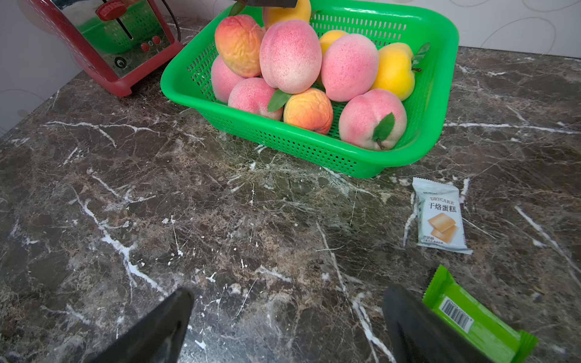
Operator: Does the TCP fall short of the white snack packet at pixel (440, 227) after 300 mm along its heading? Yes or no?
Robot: No.
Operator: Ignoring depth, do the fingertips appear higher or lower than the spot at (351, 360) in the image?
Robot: Higher.
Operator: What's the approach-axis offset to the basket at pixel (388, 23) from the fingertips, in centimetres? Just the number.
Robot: 31.9
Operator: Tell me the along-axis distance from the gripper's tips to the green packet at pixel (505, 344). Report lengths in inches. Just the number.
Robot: 1.6
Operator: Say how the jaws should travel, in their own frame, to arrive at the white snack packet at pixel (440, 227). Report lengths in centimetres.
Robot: right: 17.3, then down: 6.3, then forward: 12.5
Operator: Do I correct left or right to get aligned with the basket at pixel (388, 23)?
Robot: right
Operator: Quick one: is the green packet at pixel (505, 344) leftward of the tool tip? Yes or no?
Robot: No.
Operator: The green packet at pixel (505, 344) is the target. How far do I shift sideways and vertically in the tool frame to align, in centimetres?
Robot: right: 19.2, then down: 11.6
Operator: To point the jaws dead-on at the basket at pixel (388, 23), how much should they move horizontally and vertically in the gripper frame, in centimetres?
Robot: right: 14.9, then up: 14.9
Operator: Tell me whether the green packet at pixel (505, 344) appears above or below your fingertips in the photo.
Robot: Below.
